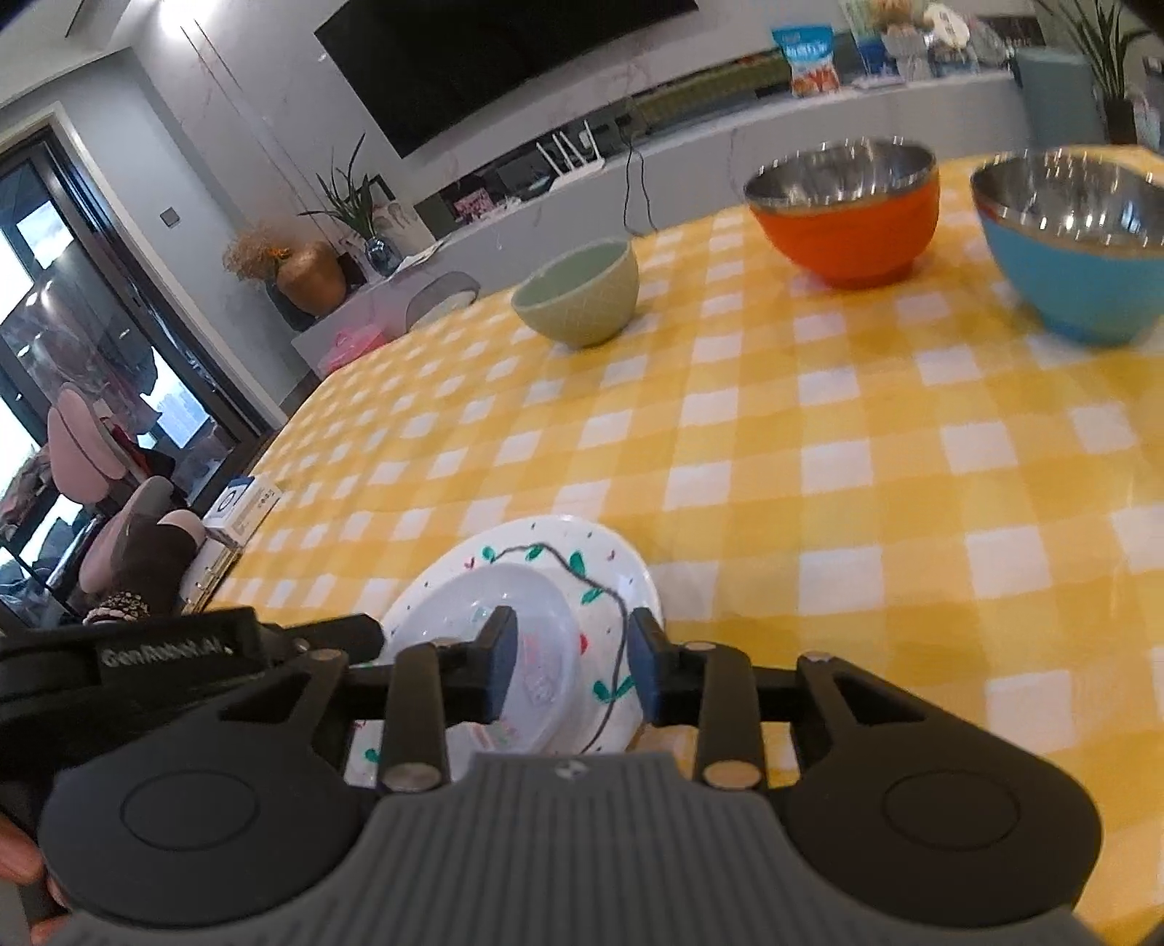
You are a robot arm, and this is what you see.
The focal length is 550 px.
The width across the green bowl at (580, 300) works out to three inches.
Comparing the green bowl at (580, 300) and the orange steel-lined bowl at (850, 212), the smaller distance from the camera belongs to the orange steel-lined bowl.
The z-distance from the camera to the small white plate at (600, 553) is eight inches.
